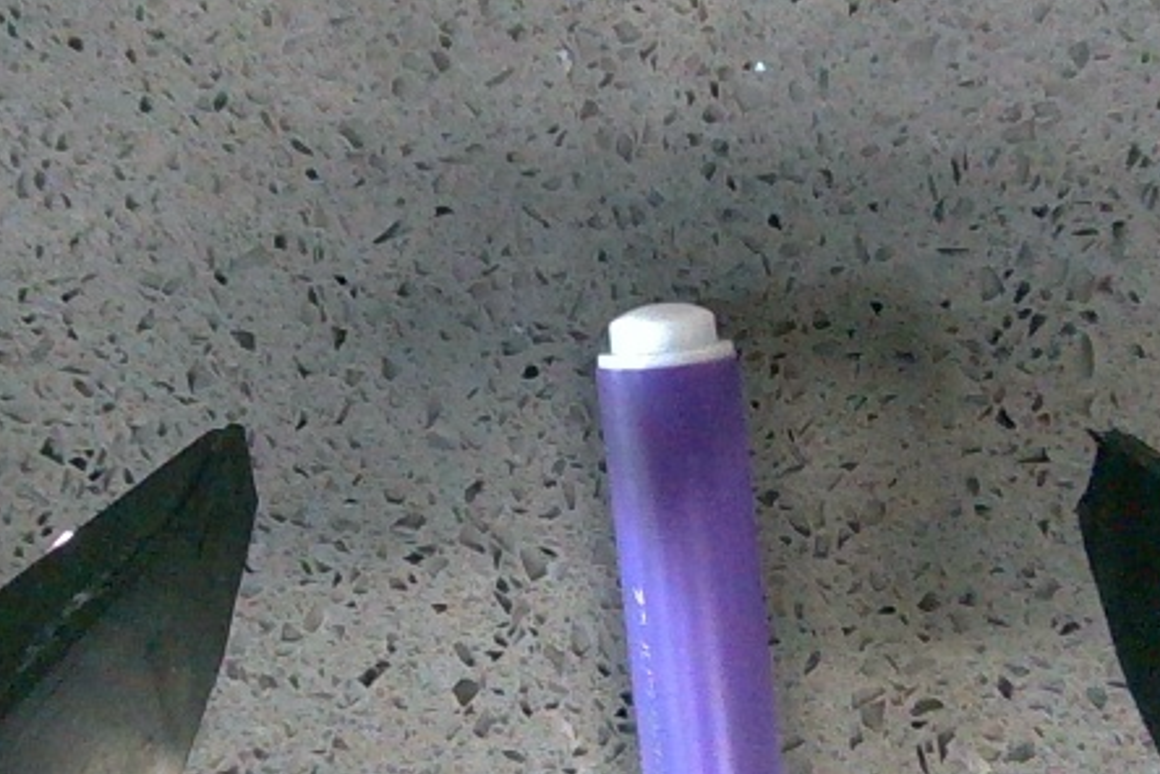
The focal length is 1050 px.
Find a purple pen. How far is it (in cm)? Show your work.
Pixel: (672, 401)
Edge pixels: (626, 595), (759, 580)
Size in pixels = √((759 - 626)² + (595 - 580)²) = 134 px
Real size ≈ 1.4 cm
Depth = focal length × real size / size in pixels = 1050 × 1.4 / 134 = 11.0 cm
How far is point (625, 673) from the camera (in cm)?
12.1
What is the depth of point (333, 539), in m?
0.12
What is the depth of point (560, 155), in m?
0.12
